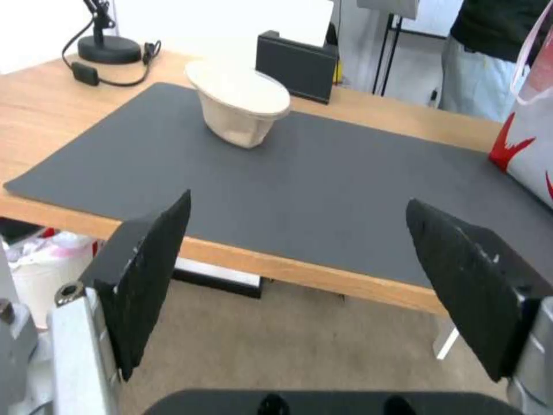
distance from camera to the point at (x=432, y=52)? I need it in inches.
~108.5 in
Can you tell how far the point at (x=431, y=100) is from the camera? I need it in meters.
~2.926 m
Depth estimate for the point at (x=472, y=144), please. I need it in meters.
~0.658 m
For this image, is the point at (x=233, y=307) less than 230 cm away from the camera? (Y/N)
Y
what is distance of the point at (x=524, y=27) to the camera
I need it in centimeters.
~100.9 cm
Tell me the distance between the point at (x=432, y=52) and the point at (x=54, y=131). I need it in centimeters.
~319.2 cm
